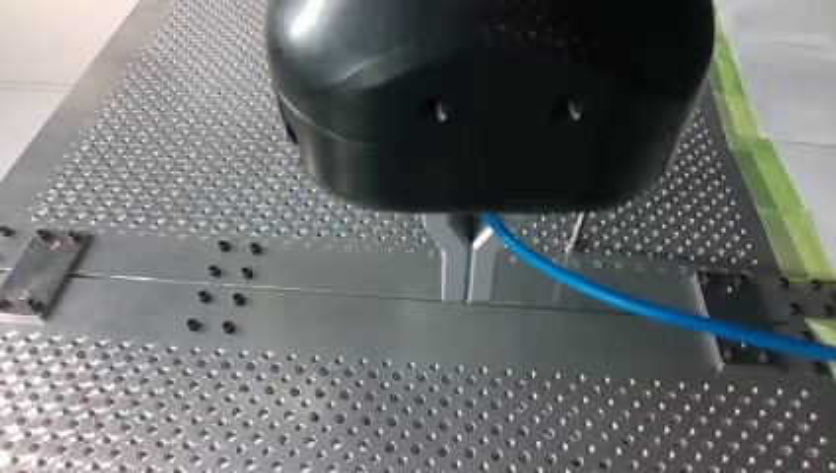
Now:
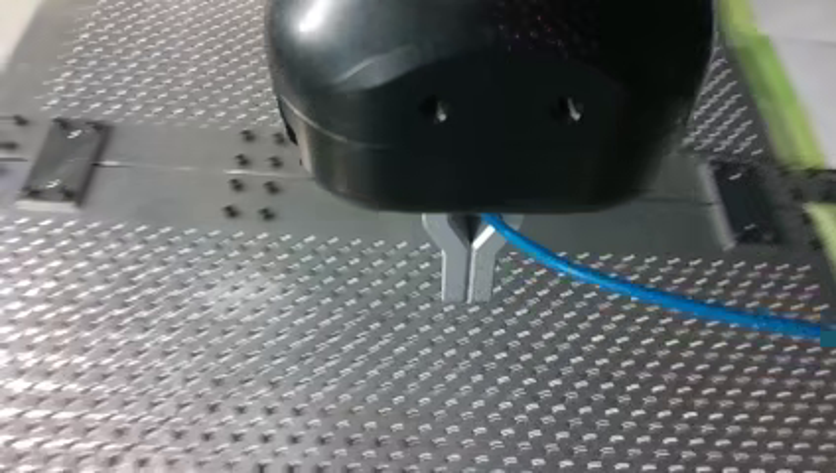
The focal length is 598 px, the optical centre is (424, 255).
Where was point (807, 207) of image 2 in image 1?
[807, 324]
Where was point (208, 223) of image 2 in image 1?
[171, 337]
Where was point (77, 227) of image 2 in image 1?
[40, 340]
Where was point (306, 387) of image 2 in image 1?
out of view
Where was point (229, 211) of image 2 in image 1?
[193, 325]
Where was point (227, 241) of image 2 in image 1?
[187, 356]
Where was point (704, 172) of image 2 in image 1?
[694, 285]
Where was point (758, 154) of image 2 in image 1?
[753, 265]
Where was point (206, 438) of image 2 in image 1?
out of view
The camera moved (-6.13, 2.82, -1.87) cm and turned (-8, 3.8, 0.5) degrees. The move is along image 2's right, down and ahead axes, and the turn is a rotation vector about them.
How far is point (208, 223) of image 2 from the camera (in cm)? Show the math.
Same point in image 1: (171, 337)
Lens distortion: small
Without the rotation = (171, 337) rotated by (8, -3.8, -0.5) degrees = (126, 257)
Parallax in x = 126 - 208 = -82 px
Pixels from centre = 126 - 424 = -298 px
Depth = (focal length × move right - pixels from centre × move ahead) / parallax = (598 × (-6.13) - (-298) × (-1.87)) / (-82) = (-3665.74 - 557.26) / (-82) = -4223 / (-82) = 51.5 cm
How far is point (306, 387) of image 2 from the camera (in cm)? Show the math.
Same point in image 1: out of view, so can't triangulate
Depth by eye ≈ 44.5 cm
